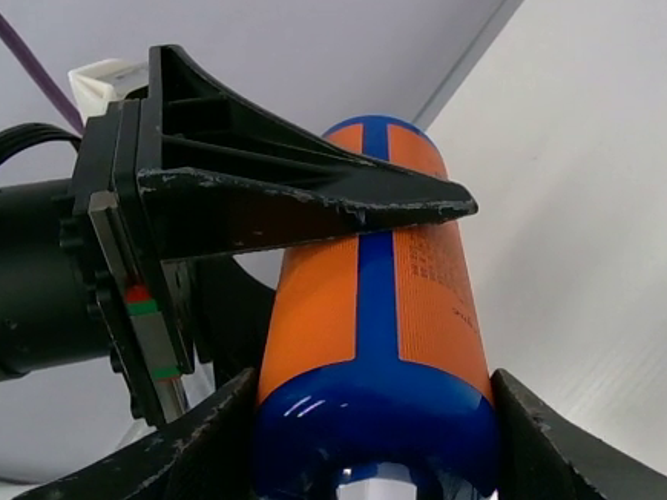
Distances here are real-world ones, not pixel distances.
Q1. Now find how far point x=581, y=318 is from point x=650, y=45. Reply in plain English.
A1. Measured point to point, point x=650, y=45 and point x=581, y=318 are 22.0 cm apart.

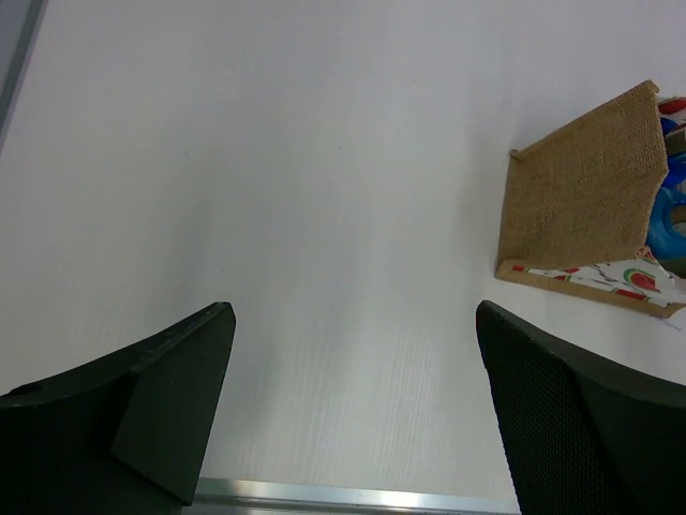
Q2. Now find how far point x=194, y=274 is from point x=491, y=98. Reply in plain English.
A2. Measured point to point, point x=491, y=98 and point x=194, y=274 are 35.0 cm apart.

